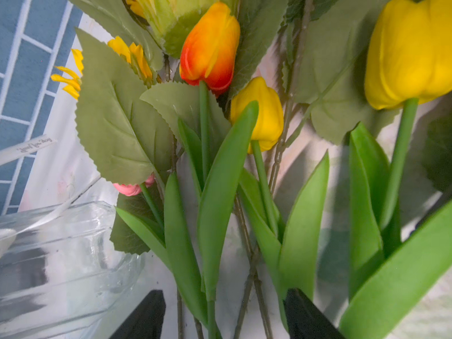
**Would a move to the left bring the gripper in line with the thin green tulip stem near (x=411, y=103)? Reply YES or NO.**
NO

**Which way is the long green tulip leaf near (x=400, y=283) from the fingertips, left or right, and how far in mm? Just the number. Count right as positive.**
77

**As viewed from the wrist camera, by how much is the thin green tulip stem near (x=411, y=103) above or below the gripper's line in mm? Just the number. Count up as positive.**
79

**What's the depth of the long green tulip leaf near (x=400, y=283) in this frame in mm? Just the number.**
84

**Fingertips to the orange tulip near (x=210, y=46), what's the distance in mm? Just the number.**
116

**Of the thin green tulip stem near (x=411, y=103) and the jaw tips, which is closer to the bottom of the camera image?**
the jaw tips

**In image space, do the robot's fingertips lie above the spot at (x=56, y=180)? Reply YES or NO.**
NO

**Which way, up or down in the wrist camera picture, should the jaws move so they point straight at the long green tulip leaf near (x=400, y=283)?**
up

